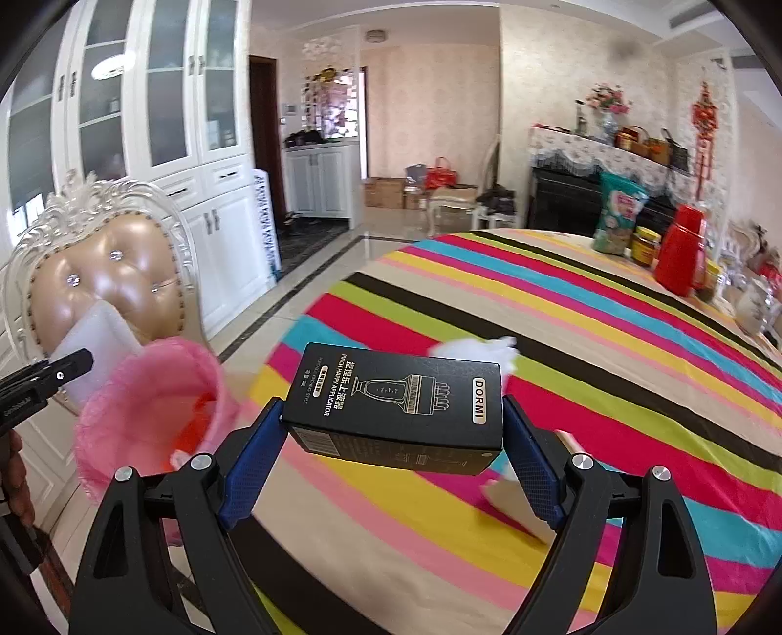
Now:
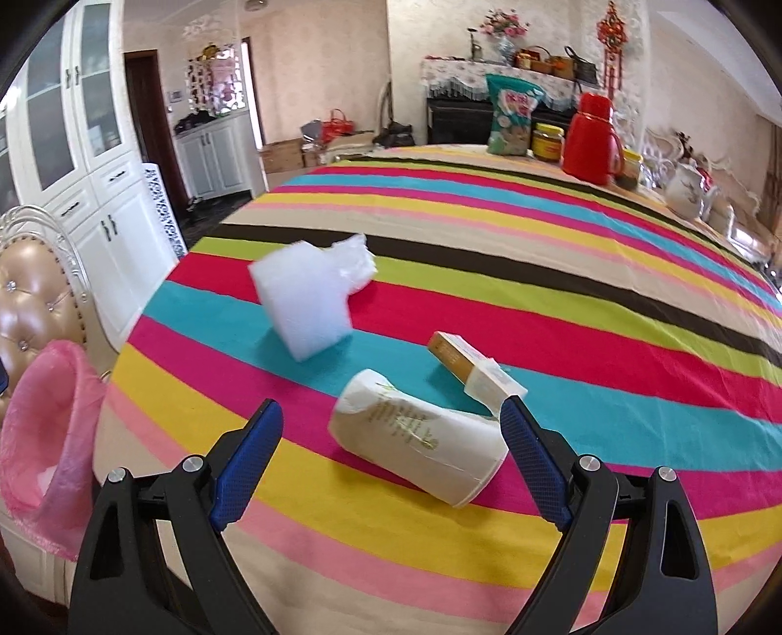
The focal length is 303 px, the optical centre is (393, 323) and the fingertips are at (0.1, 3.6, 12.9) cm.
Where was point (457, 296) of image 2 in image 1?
[565, 398]
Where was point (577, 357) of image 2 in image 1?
[638, 459]
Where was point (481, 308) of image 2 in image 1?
[581, 412]
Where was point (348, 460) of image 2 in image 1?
[487, 510]
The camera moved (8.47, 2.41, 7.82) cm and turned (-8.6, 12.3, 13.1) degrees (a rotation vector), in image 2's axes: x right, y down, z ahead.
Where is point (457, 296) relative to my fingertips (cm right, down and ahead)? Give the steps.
In image 1: (565, 398)
Lens distortion: too large to triangulate
Estimated depth ≈ 27.2 cm
Right of the camera = (x − centre x) × depth / focal length = (457 − 393) × 27.2 / 303 = 5.7 cm
Down from the camera = (y − centre y) × depth / focal length = (296 − 323) × 27.2 / 303 = -2.4 cm
Offset = (right, down, depth) − fingertips = (5.7, -2.4, 27.2) − (0.1, 3.6, 12.9) = (5.6, -6.0, 14.3) cm
Between the fingers? no
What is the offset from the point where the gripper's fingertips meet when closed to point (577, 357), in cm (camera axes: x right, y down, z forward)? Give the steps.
In image 1: (638, 459)
Lens distortion: too large to triangulate
Estimated depth ≈ 21.3 cm
Right of the camera ≈ 15.1 cm
Down from the camera ≈ 2.8 cm
Offset = (right, down, depth) − fingertips = (15.1, 2.8, 21.3) − (0.1, 3.6, 12.9) = (15.0, -0.8, 8.4) cm
Between the fingers? no
